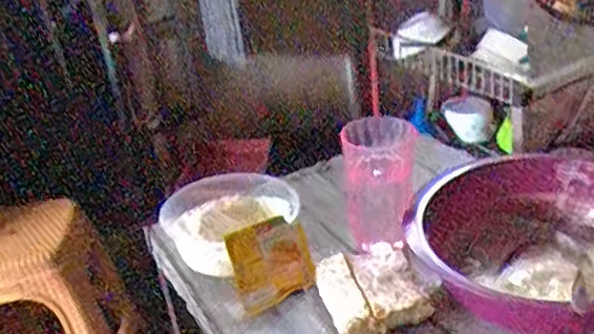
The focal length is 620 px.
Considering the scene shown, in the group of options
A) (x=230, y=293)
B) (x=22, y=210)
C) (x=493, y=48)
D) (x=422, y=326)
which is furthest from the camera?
(x=493, y=48)

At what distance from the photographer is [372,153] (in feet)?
2.025

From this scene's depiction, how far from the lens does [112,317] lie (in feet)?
4.634

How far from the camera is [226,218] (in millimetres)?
664

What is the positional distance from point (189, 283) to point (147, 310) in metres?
0.879

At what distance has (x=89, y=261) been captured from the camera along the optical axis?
1.336 m

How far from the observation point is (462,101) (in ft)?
6.466

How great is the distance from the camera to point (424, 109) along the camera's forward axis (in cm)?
195.4

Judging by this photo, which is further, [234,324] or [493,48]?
[493,48]

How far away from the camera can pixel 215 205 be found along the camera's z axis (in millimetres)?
680

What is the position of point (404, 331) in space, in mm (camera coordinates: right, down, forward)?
(91, 139, 527)

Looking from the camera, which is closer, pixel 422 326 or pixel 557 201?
pixel 422 326

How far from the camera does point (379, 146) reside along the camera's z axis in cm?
61.8

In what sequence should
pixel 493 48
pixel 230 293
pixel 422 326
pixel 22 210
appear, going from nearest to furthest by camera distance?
pixel 422 326 → pixel 230 293 → pixel 22 210 → pixel 493 48

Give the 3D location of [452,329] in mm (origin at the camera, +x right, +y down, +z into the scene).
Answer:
(131, 137, 524)

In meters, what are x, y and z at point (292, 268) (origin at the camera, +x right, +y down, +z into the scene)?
(-0.005, 0.097, 0.596)

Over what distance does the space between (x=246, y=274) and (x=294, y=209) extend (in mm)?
94

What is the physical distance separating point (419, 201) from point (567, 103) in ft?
1.280

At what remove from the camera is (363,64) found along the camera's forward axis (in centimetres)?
187.4

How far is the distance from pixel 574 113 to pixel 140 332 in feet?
3.395

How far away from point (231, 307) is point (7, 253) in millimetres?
807

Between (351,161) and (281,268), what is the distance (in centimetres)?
12.4

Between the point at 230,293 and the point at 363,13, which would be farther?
the point at 363,13
